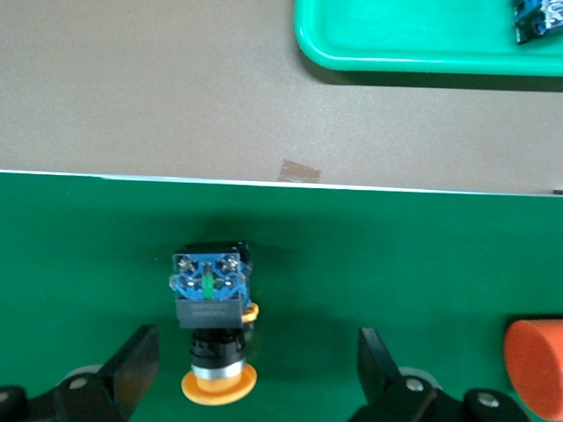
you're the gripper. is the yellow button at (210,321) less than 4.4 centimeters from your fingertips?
yes
